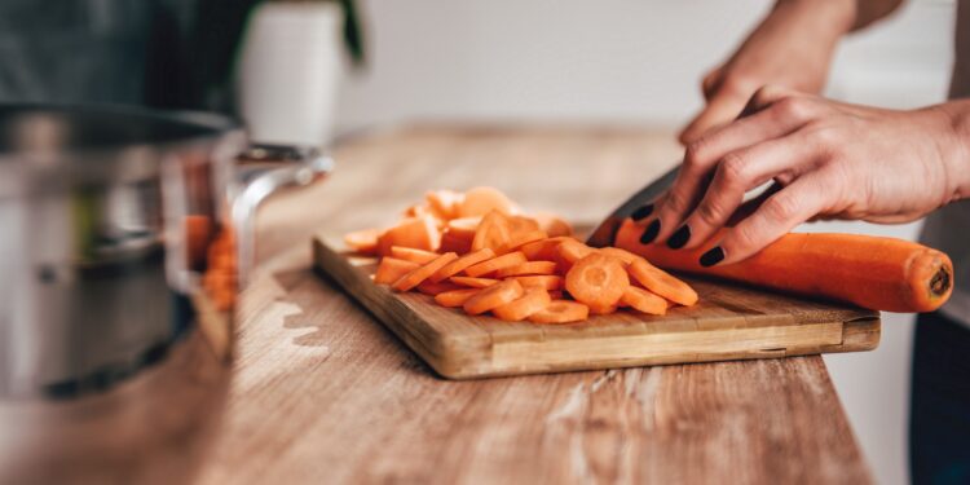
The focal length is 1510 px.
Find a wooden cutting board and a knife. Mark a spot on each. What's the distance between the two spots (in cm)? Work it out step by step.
Wooden cutting board: at (604, 335), depth: about 71.1 cm
Knife: at (629, 208), depth: about 89.1 cm
Gap in the image plane: about 7.0 cm
Depth gap = 89.1 - 71.1 = 18.0 cm
Straight-line distance = sqrt(gap in the image plane^2 + depth gap^2) = sqrt(7.0^2 + 18.0^2) = 19.3 cm
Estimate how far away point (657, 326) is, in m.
0.720
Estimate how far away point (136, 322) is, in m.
0.530
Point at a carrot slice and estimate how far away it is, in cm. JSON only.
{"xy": [423, 272], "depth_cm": 76.6}
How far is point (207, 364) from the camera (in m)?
0.552
